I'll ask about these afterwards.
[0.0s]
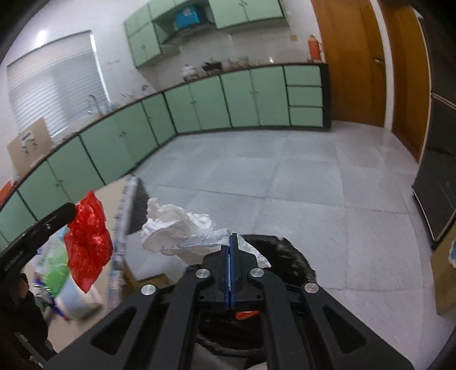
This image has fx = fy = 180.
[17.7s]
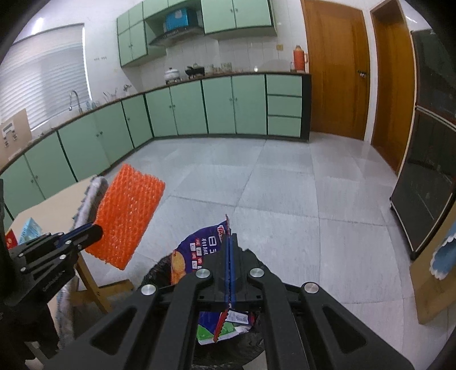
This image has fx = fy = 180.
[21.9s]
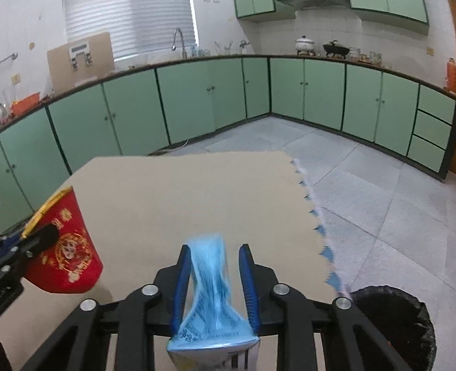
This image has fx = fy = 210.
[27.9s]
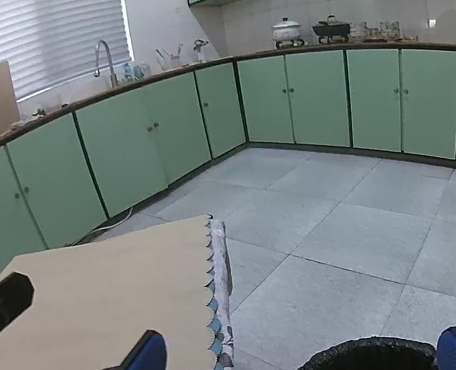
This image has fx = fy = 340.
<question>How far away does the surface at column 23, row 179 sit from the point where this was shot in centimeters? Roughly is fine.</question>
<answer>I'd estimate 158 centimetres.</answer>
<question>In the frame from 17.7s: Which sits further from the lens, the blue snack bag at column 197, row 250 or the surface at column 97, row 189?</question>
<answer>The surface at column 97, row 189, it's more distant.</answer>
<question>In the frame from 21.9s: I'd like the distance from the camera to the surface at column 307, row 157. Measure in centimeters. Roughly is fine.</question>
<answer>The surface at column 307, row 157 sits about 154 centimetres away.</answer>
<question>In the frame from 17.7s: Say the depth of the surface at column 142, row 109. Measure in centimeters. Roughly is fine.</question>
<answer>207 centimetres, roughly.</answer>
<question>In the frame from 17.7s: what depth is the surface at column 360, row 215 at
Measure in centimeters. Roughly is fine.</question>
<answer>Roughly 86 centimetres from the viewpoint.</answer>
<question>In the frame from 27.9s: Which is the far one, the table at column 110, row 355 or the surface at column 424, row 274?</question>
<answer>Looks like the surface at column 424, row 274.</answer>
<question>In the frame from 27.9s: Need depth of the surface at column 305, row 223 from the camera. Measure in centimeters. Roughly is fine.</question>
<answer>Depth: 156 centimetres.</answer>
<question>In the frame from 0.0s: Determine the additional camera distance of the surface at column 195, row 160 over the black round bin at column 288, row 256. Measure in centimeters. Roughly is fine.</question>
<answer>The surface at column 195, row 160 is farther by 130 centimetres.</answer>
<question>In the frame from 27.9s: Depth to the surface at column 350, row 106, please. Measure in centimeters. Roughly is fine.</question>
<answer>It's roughly 212 centimetres from the lens.</answer>
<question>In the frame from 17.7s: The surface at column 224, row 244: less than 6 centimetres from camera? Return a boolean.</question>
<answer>false</answer>
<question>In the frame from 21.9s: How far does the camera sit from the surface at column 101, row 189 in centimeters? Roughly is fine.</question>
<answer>About 39 centimetres from the camera.</answer>
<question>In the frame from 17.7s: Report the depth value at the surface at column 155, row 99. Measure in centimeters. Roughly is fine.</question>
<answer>201 centimetres or so.</answer>
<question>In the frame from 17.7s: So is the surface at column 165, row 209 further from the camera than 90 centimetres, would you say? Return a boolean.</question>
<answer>true</answer>
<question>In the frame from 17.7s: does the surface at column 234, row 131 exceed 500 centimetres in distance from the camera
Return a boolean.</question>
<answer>false</answer>
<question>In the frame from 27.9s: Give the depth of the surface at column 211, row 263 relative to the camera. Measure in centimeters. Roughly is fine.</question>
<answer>I'd estimate 52 centimetres.</answer>
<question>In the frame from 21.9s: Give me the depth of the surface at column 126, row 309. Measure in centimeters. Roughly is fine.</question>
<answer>Maybe 6 centimetres.</answer>
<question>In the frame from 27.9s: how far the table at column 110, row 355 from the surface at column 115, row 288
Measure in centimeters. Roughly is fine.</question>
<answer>roughly 15 centimetres</answer>
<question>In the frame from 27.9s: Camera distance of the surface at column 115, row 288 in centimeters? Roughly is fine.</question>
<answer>Around 52 centimetres.</answer>
